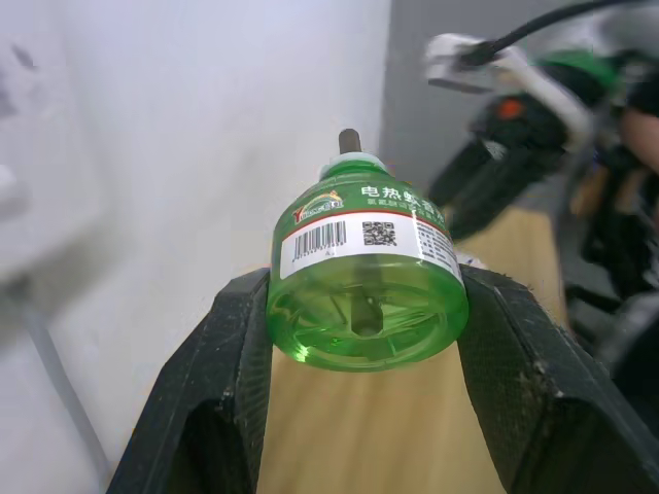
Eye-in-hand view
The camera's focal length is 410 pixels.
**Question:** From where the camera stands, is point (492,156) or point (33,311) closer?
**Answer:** point (33,311)

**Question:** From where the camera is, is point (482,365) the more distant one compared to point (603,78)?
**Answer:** no

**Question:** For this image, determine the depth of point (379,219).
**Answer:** 80 mm

